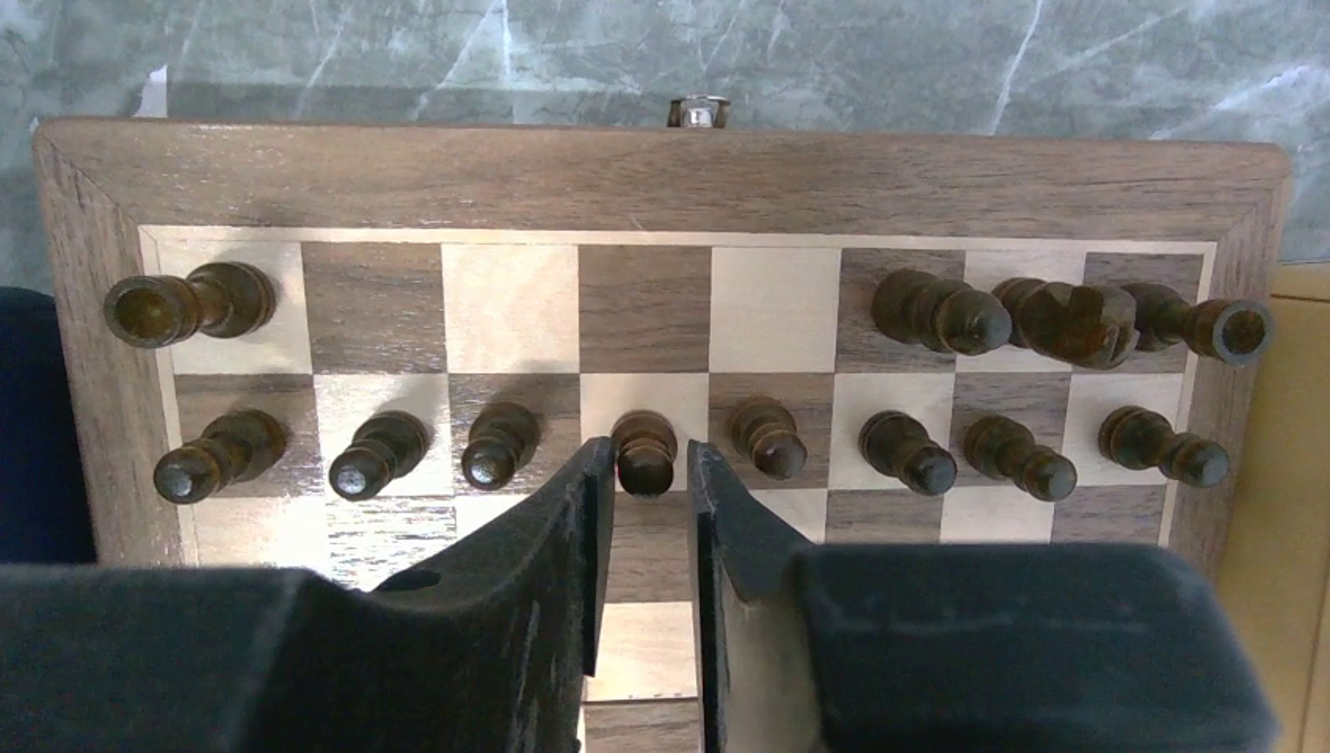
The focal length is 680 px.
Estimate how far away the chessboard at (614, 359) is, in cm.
16.5
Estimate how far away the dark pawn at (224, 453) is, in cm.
13.2
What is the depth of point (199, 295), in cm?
13.1
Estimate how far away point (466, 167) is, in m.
0.150
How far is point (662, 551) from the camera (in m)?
0.172
